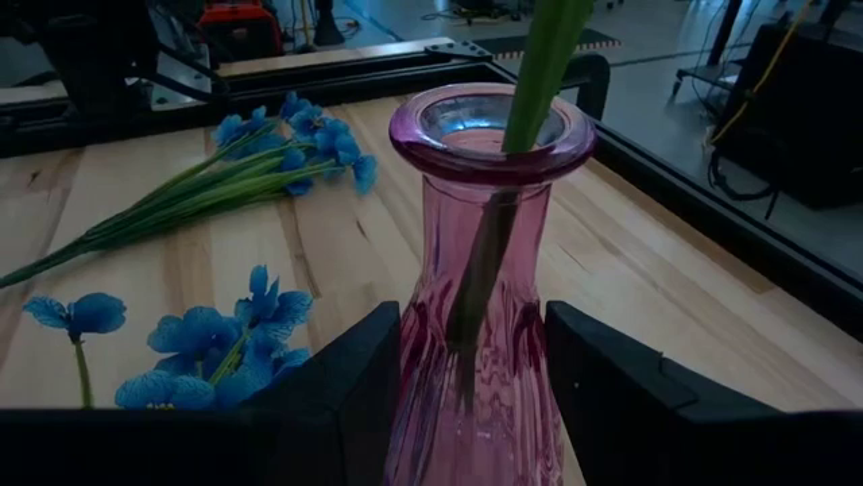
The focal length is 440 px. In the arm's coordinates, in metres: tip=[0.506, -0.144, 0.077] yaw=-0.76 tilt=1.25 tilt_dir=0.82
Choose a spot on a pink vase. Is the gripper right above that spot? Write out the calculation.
Pink vase: pixel (488, 270)
Where the gripper would land: (478, 319)
Offset right in the image ≈ 0.000 m
Offset up in the image ≈ -0.011 m (as if seen from straight overhead; perspective puts the point's pixel above the landing spot)
Image right, in the arm's axes = (cos(yaw), sin(yaw)) = (cos(-0.76), sin(-0.76)) = (0.725, -0.689)
Image up, in the arm's axes = (-sin(yaw), cos(yaw)) = (0.689, 0.725)
Move = offset right * image right + offset up * image up = 0.000 * (0.725, -0.689) + (-0.011) * (0.689, 0.725) = (-0.008, -0.008) m
Target = tip + move = (0.506, -0.144) + (-0.008, -0.008) = (0.498, -0.152) m
Length of the move = sqrt((-0.008)^2 + (-0.008)^2) = 0.011 m
Lined up (within 0.02 m)? 0.011 < 0.02, so yes
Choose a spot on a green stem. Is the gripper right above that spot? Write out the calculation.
Green stem: pixel (533, 81)
Where the gripper would land: (478, 319)
Offset right in the image ≈ 0.006 m
Offset up in the image ≈ -0.001 m
Image right, in the arm's axes = (cos(yaw), sin(yaw)) = (cos(-0.76), sin(-0.76)) = (0.725, -0.689)
Image up, in the arm's axes = (-sin(yaw), cos(yaw)) = (0.689, 0.725)
Move = offset right * image right + offset up * image up = 0.006 * (0.725, -0.689) + (-0.001) * (0.689, 0.725) = (0.004, -0.005) m
Target = tip + move = (0.506, -0.144) + (0.004, -0.005) = (0.510, -0.149) m
Length of the move = sqrt(0.004^2 + (-0.005)^2) = 0.006 m
Lined up (within 0.02 m)? 0.006 < 0.02, so yes
